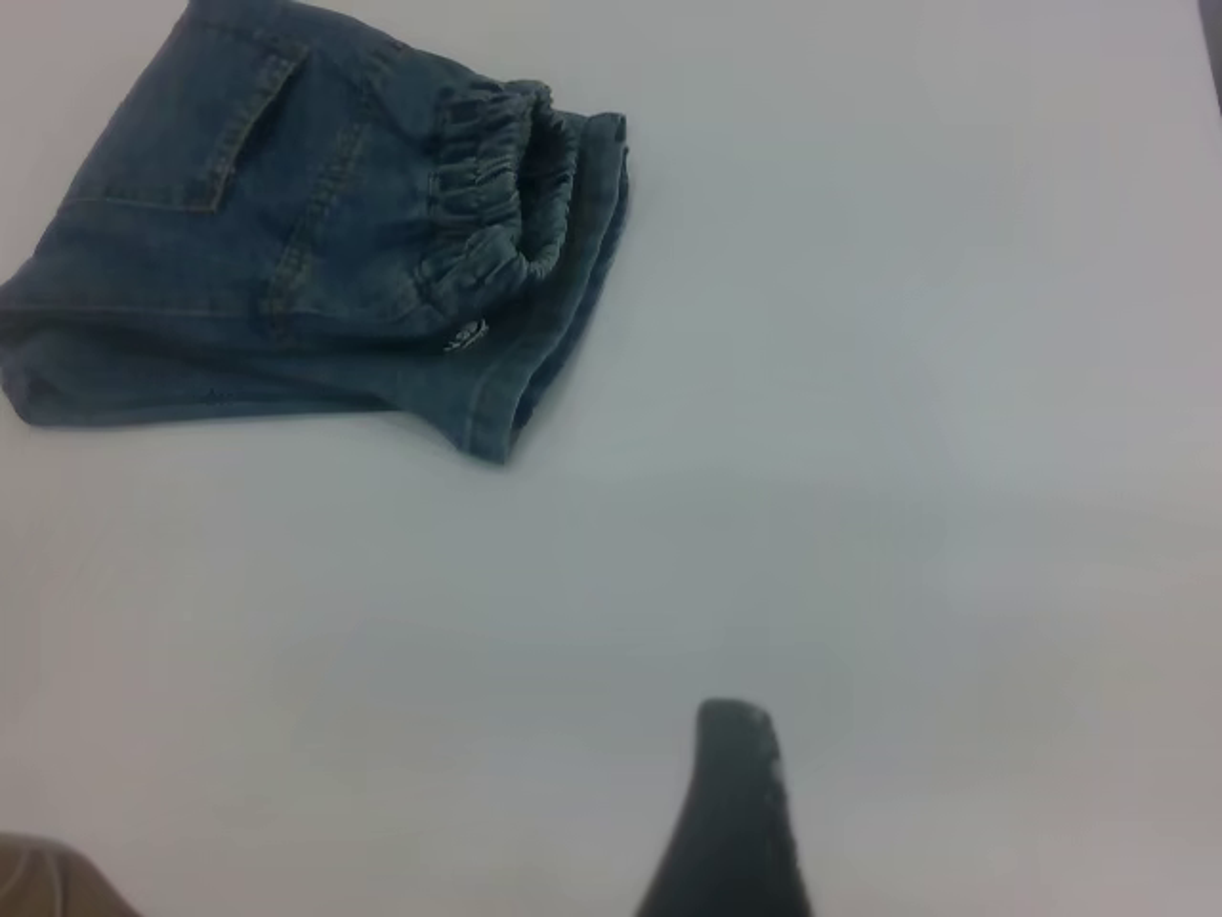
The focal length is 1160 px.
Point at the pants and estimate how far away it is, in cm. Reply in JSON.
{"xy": [308, 251], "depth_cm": 52.3}
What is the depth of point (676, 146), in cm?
56.6
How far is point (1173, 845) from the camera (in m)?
0.376
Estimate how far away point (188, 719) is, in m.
0.435
